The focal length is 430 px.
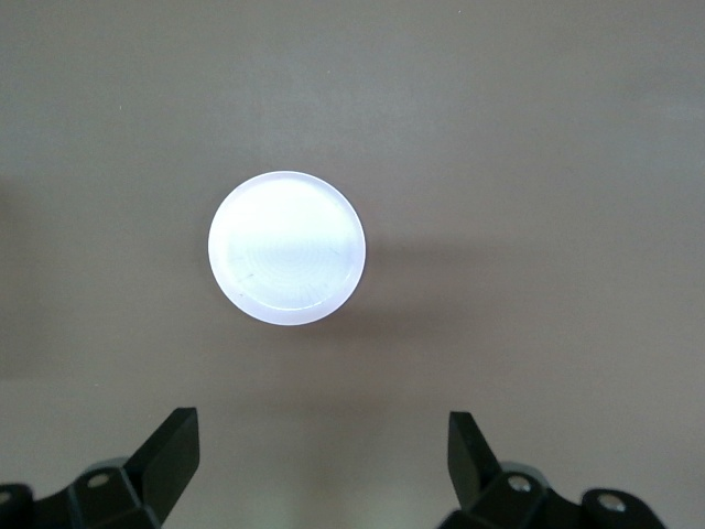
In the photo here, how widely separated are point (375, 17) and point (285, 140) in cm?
16.7

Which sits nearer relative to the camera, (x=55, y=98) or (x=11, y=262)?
(x=55, y=98)

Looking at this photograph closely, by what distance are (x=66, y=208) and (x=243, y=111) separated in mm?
241

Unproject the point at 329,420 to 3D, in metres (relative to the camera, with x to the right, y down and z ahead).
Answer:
(-0.034, 0.204, 0.564)

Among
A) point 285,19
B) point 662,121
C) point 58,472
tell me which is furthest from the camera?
point 58,472

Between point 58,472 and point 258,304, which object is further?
point 58,472

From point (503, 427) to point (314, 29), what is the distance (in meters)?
0.55

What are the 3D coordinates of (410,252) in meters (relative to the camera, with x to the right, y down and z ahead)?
(0.067, -0.016, 0.522)

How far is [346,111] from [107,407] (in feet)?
1.59

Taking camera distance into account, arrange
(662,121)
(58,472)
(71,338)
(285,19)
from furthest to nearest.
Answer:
1. (58,472)
2. (71,338)
3. (662,121)
4. (285,19)

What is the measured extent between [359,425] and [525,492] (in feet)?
1.62

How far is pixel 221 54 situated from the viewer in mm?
471

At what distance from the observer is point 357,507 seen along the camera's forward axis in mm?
590

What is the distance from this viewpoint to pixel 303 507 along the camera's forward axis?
58.9cm

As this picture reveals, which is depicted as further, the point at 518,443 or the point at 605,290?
the point at 518,443

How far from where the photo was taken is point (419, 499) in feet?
1.93

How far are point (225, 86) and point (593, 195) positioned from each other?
0.45 metres

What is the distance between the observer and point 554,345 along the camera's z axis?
550 mm

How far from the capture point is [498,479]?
0.11 meters

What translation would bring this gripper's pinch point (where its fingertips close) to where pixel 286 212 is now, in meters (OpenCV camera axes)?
(-0.070, -0.123, 0.339)

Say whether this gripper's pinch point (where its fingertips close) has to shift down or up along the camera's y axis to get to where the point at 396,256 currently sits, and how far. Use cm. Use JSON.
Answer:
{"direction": "up", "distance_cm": 7.2}

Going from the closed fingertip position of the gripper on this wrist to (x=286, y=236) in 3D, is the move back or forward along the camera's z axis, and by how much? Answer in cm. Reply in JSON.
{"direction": "forward", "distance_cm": 34.6}

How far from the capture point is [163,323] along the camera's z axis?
0.53 meters

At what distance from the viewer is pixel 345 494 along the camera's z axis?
58.6 centimetres

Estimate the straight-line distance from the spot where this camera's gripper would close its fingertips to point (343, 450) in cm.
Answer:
45.0

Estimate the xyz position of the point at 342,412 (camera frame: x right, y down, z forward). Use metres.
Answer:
(-0.018, 0.193, 0.562)

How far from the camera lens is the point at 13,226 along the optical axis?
0.50 m
